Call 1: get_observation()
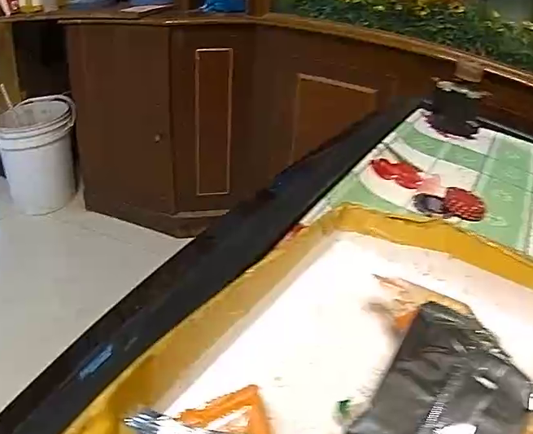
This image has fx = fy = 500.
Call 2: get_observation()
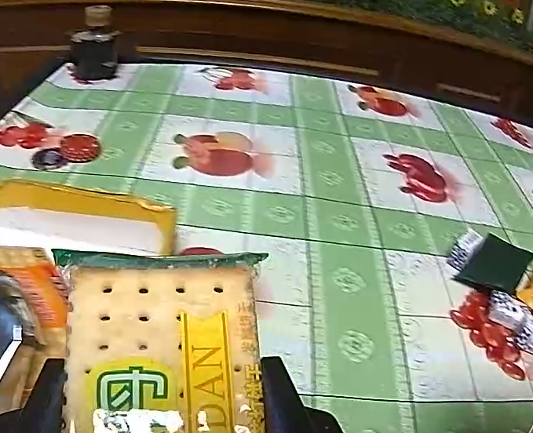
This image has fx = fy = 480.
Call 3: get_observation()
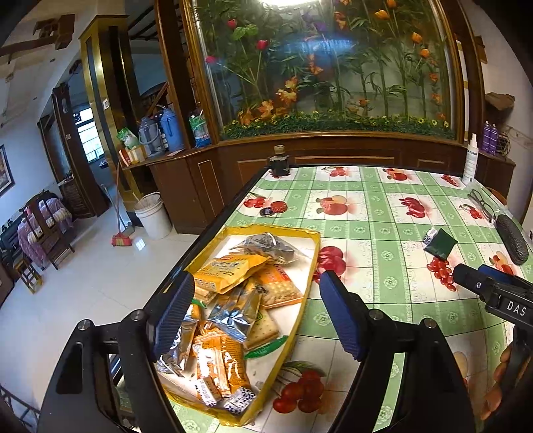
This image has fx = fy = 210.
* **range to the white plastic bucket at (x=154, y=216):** 5.7 feet
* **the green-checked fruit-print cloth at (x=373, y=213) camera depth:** 1.3 feet
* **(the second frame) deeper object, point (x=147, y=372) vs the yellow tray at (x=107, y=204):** the yellow tray at (x=107, y=204)
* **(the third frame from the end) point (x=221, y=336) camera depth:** 0.8 feet
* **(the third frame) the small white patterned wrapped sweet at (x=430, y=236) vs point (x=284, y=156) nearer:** the small white patterned wrapped sweet at (x=430, y=236)
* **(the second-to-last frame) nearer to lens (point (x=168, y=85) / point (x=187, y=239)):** point (x=187, y=239)
